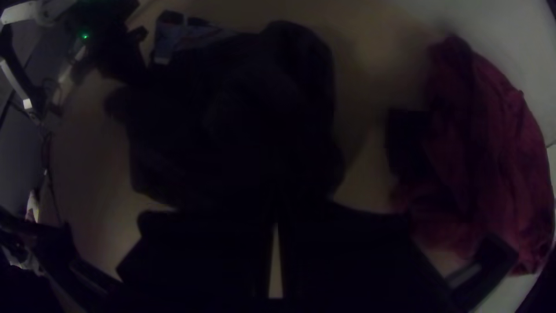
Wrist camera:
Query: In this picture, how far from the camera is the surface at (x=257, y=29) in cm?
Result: 27.2 centimeters
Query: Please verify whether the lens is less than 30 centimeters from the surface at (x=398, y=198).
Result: Yes
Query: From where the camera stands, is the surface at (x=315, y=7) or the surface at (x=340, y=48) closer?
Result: The surface at (x=340, y=48)
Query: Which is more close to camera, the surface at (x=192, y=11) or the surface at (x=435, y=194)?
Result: The surface at (x=435, y=194)
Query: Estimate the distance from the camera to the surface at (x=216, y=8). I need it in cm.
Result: 31.5 centimeters
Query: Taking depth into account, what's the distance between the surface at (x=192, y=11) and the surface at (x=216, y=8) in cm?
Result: 6.2 centimeters
